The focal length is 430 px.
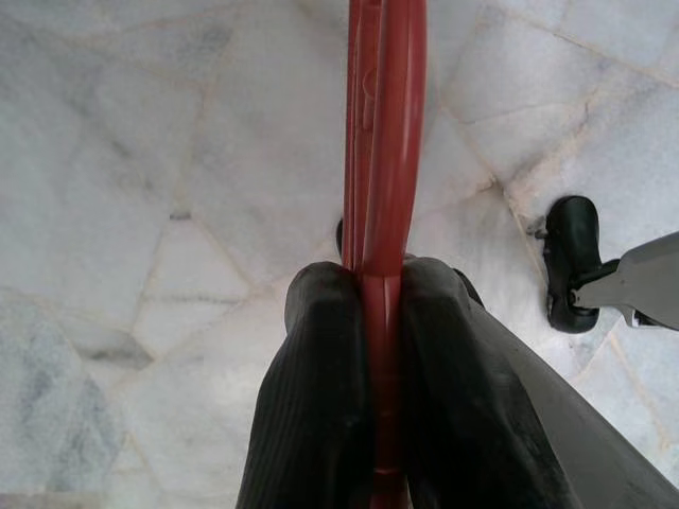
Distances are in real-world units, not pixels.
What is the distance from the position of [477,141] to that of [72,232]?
614 millimetres

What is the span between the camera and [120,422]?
0.686m

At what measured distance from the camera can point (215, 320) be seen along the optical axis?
2.150 feet

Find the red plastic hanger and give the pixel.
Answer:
(384, 139)

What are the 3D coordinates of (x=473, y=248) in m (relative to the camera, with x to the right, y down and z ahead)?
(0.187, -0.009, 0.621)

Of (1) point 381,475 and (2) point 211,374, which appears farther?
(2) point 211,374

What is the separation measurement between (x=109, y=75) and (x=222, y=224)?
266mm

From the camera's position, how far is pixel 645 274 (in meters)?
0.454

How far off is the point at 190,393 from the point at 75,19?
576 millimetres

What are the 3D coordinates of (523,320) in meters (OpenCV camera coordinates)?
(0.266, 0.098, 0.636)

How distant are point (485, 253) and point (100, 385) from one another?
631mm

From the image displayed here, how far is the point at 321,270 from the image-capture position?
8.2cm

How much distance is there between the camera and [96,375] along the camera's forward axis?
2.222 ft

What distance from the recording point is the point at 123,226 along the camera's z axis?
64.2 cm

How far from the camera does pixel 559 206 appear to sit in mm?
606

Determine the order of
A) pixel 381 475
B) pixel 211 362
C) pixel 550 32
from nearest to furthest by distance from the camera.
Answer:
pixel 381 475
pixel 550 32
pixel 211 362

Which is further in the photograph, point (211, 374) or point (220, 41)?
point (211, 374)

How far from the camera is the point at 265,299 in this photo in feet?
2.120
